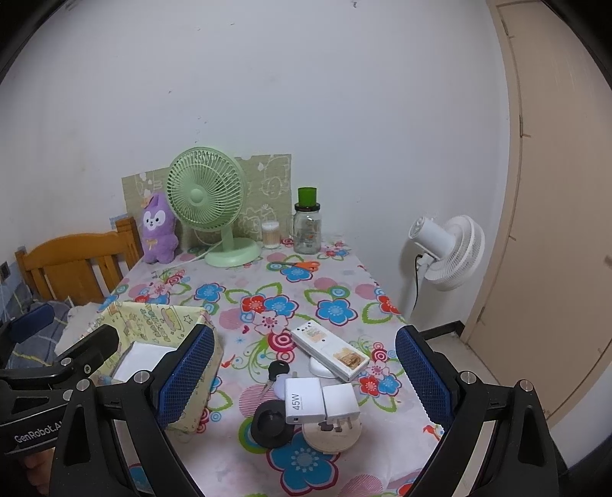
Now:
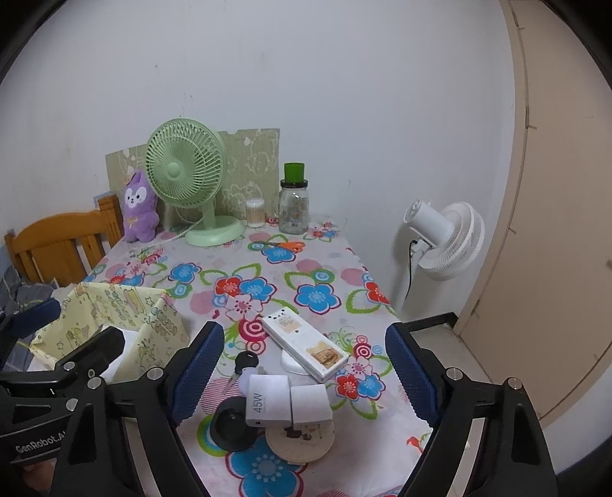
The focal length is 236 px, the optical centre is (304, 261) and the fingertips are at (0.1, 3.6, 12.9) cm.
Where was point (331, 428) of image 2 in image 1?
[358, 421]
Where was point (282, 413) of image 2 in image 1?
[318, 409]
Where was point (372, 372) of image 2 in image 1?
[389, 372]
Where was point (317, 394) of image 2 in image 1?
[345, 392]
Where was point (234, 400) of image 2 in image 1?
[271, 403]
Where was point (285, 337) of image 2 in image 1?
[314, 345]
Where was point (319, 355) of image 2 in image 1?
[344, 359]
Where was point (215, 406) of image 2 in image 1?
[253, 410]
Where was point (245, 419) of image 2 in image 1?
[285, 416]
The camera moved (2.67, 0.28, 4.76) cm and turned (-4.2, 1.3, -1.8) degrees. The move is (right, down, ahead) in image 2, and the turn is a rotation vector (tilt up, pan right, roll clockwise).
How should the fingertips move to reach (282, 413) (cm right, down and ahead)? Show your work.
Match in image 1: (318, 409)
Lens distortion: large, but it has little effect on this depth
Corrected for the turn = (318, 409) rotated by (4.2, -1.3, 1.8) degrees = (308, 386)
Shift in y = 386 − 413 = -27 px
Pixels from centre = 386 − 261 = 125 px
Depth = (focal length × move down − pixels from centre × move ahead) / shift = (236 × 0.28 − 125 × 4.76) / (-27) = (66.08 − 595) / (-27) = -528.92 / (-27) = 19.6 cm
Right of the camera ≈ -2.1 cm
Down from the camera ≈ 14.8 cm
From the fingertips = (right, down, depth) − fingertips = (-2.1, 14.8, 19.6) − (0.1, 3.6, 12.9) = (-2.2, 11.2, 6.7) cm
Is that point where the fingertips would close? no
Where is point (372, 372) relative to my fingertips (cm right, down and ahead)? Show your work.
Match in image 1: (389, 372)
Lens distortion: too large to triangulate
Depth by eye ≈ 28.0 cm
Right of the camera ≈ 9.1 cm
Down from the camera ≈ 14.7 cm
From the fingertips = (right, down, depth) − fingertips = (9.1, 14.7, 28.0) − (0.1, 3.6, 12.9) = (9.0, 11.1, 15.1) cm
Is that point where the fingertips would close? no
